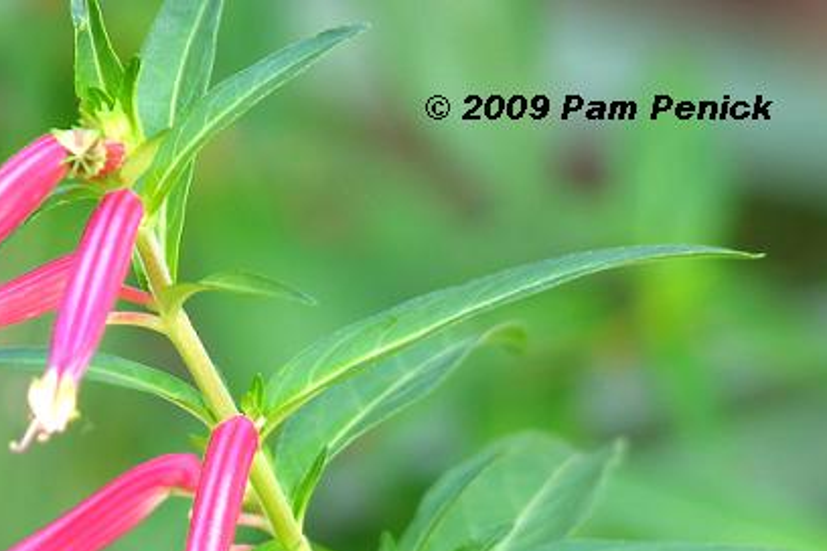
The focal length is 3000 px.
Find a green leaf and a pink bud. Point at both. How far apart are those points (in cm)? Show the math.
Green leaf: at (444, 315), depth ≈ 27.7 cm
Pink bud: at (84, 310), depth ≈ 26.7 cm
Difference in the image plane ≈ 3.3 cm
Depth difference = 27.7 − 26.7 = 1.0 cm
Straight-line distance = √(difference in the image plane² + depth difference²) = √(3.3² + 1.0²) = 3.4 cm
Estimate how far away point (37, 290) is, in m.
0.284
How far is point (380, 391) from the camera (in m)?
0.303
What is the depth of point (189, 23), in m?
0.292
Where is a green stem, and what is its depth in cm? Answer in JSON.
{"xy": [264, 475], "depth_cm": 28.7}
